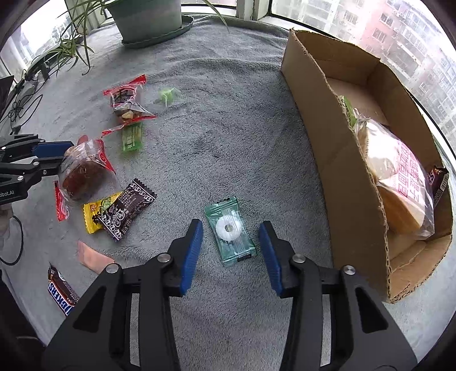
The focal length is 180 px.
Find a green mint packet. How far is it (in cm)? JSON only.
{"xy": [235, 244], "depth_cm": 11.6}
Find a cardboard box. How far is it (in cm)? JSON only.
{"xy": [360, 78], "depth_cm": 17.3}
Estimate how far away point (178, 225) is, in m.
0.122
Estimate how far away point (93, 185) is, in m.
0.131
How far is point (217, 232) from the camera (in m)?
0.119
